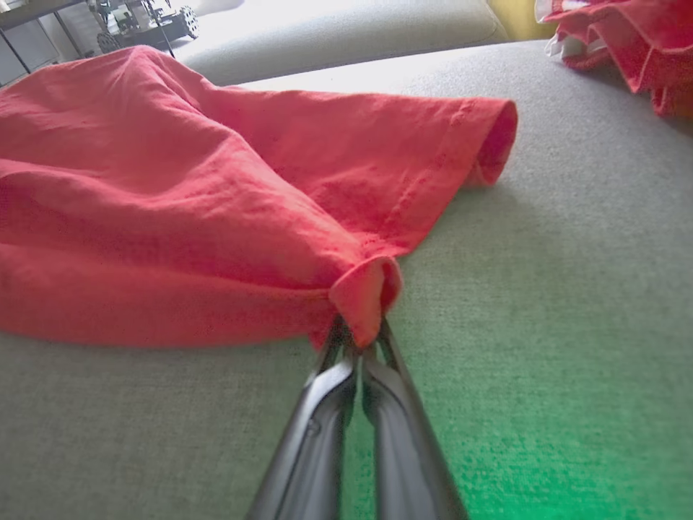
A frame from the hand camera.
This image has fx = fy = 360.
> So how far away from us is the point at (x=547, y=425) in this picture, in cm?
The point at (x=547, y=425) sits about 8.8 centimeters away.
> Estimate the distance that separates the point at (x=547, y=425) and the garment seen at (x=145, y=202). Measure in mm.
roughly 153 millimeters
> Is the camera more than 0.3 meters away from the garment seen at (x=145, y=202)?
No
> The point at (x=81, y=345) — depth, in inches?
Close to 5.3 inches.
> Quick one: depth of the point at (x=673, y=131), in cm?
Looks like 15.6 centimeters.
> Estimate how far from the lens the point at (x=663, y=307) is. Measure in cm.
Somewhere near 10.2 centimeters.
